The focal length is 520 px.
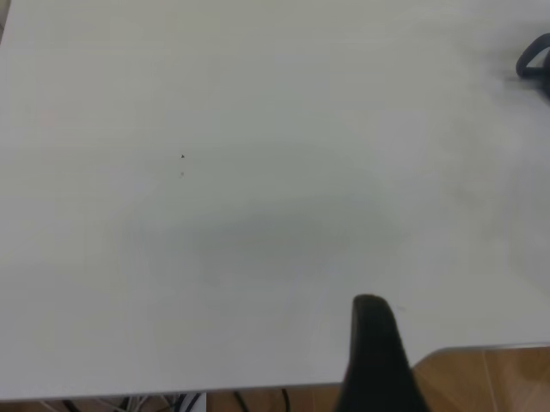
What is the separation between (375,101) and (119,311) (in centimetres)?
34.9

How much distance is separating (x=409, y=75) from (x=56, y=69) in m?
0.407

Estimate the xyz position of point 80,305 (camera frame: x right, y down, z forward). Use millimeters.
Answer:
(-186, 87, 493)

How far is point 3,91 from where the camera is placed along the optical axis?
23.77 inches

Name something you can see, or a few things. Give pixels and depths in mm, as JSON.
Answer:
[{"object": "cup", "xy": [534, 61], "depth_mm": 604}]

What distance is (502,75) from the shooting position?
0.603 meters

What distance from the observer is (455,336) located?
47.5 centimetres

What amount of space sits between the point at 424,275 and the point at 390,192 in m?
0.093

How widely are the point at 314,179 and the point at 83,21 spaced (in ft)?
1.161

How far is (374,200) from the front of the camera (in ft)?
1.758

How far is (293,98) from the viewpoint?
0.594 metres

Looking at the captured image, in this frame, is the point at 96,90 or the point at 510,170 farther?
the point at 96,90

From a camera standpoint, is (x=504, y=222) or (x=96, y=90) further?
(x=96, y=90)

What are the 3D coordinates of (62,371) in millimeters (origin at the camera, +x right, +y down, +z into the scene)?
(-192, 140, 468)

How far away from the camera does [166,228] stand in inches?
20.70

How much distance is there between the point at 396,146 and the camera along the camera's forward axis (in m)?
0.564

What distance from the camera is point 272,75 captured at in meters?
0.609

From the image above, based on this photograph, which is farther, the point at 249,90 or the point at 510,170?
the point at 249,90
